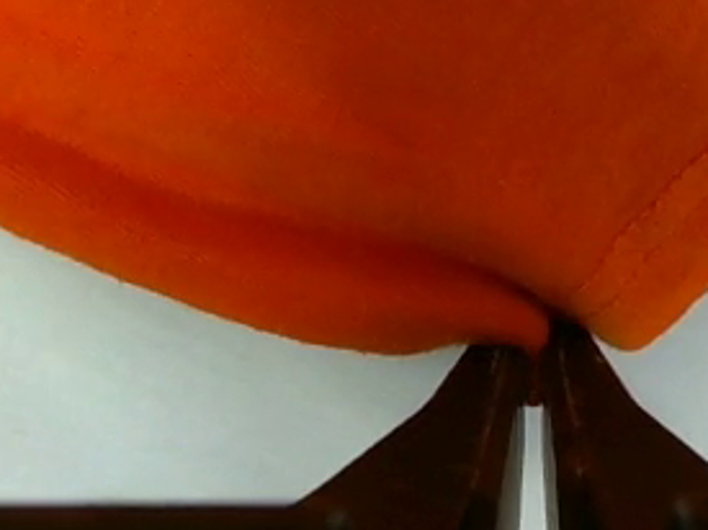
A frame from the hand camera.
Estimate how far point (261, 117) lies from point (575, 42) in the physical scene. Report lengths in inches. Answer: Roughly 1.4 in in a straight line.
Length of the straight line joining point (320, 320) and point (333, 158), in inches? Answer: The distance is about 1.0 in.
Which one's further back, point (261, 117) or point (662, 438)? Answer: Looks like point (261, 117).
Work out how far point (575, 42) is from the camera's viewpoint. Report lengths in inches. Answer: I'd say 4.5 in.
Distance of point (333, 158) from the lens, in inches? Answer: 4.7 in from the camera.
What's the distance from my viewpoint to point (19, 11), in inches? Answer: 4.0 in.
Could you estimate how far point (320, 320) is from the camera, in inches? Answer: It's roughly 5.3 in from the lens.
